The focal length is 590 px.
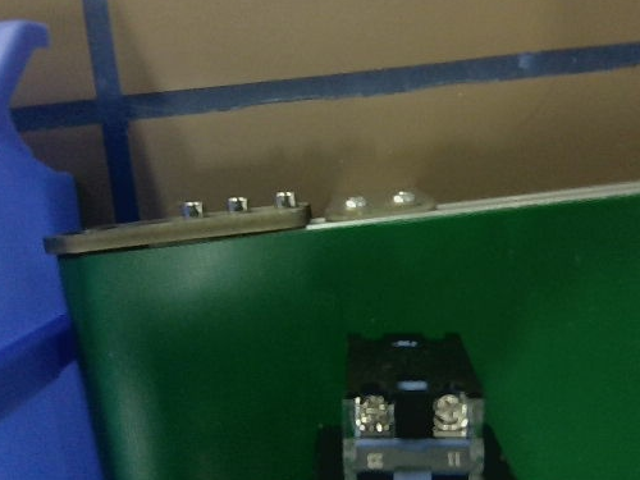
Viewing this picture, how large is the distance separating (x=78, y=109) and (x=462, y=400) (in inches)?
7.82

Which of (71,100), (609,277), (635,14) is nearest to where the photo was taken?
(609,277)

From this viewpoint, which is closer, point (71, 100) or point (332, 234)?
point (332, 234)

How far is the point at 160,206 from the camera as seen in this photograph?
250mm

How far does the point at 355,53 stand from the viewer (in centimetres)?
23.5

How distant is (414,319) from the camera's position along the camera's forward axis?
17.6cm

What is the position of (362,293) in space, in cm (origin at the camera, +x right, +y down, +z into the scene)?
(1.3, 1.6, 17.6)

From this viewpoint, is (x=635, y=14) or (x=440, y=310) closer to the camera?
(x=440, y=310)

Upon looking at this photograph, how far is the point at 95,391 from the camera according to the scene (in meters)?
0.188

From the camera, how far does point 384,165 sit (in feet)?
0.791

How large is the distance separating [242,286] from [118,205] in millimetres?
99

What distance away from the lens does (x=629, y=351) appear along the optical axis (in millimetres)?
173

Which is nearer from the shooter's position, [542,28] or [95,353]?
[95,353]

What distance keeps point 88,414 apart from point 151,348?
0.113ft

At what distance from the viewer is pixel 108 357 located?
18.5 cm

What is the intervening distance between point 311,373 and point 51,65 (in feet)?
0.539

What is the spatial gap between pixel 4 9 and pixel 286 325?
0.174m

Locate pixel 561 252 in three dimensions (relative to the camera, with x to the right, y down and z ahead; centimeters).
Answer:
(7.1, 0.4, 17.0)

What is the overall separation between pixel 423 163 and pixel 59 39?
0.500ft

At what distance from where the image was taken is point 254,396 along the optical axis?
0.183 m

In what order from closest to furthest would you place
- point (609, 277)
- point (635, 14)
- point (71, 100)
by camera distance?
point (609, 277)
point (635, 14)
point (71, 100)

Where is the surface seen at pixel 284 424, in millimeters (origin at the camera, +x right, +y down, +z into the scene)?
(-11, 57, 184)

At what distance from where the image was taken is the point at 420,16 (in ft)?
0.759
